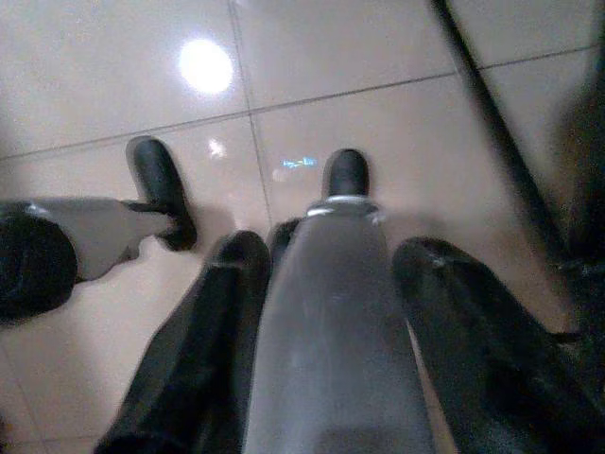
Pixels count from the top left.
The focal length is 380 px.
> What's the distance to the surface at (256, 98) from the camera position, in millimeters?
Looks like 602 millimeters.
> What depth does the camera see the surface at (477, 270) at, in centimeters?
Looks like 7.6 centimeters.
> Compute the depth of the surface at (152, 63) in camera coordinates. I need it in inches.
Roughly 23.8 inches.
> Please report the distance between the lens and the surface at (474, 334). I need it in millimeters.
Its depth is about 64 millimeters.
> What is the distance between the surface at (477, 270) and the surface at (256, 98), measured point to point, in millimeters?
Roughly 575 millimeters.
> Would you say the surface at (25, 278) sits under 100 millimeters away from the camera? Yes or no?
no
